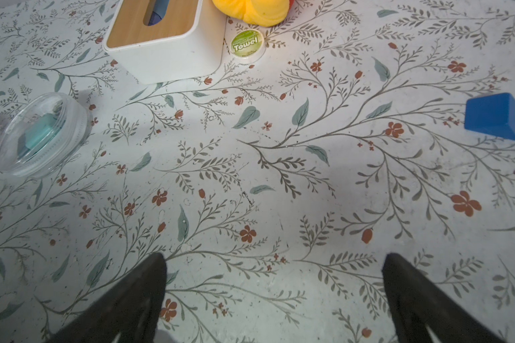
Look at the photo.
Which direction, left or right, aligns the end effector with the teal adapter near column 38, row 134?
Answer: left
Needed: the hand-frame displacement taking the fingertips to the dark blue block near column 493, row 117.
Answer: right 18.1 centimetres, up 2.0 centimetres, forward 11.5 centimetres
Would the hand remain short of the teal adapter near column 38, row 134 following a 13 centimetres forward move along its axis?
Answer: yes
